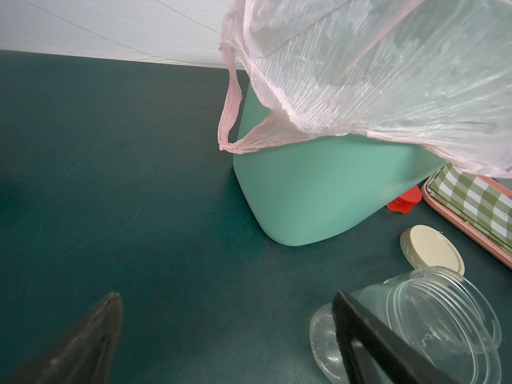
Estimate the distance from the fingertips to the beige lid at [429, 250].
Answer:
Around 37.9 cm.
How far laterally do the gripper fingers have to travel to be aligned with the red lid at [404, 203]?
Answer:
30.3 cm right.
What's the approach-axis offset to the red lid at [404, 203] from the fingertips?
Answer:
Around 25.2 cm.
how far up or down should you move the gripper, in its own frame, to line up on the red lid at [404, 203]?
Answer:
10.3 cm down.
